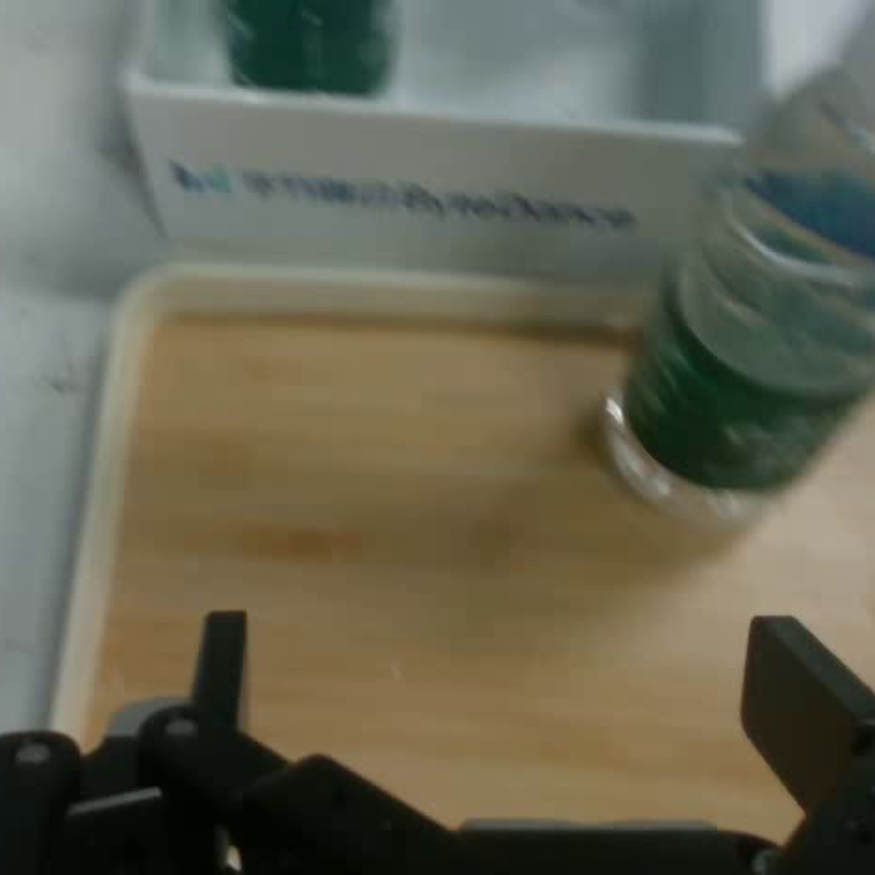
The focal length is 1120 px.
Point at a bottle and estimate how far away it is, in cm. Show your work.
Pixel: (288, 45)
Edges: (228, 47), (392, 47)
Span in pixels = 392 − 228 = 164 px
Actual span ≈ 5.4 cm
Distance from the camera = focal length × actual span / span in pixels = 1120 × 5.4 / 164 = 36.9 cm
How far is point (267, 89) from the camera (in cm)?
37.2
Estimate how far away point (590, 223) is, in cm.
37.1
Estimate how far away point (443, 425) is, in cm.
37.9
